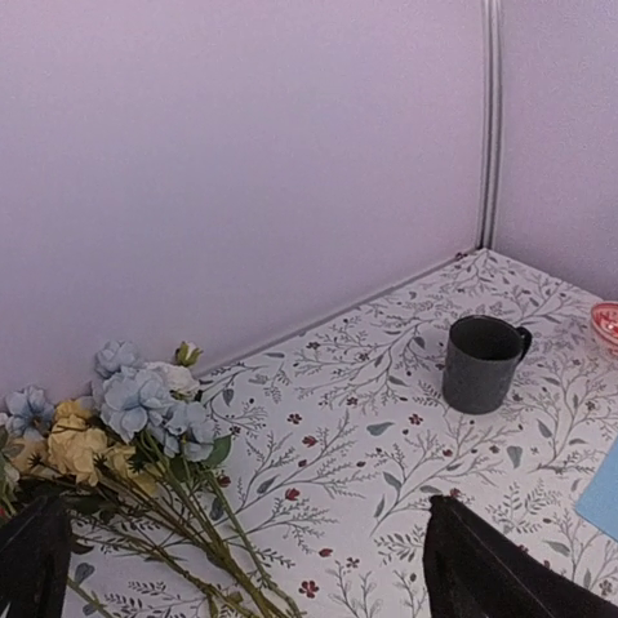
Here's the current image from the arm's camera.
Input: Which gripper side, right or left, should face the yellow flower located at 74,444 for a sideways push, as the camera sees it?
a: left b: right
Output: a
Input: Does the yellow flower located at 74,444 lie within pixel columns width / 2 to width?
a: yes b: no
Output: b
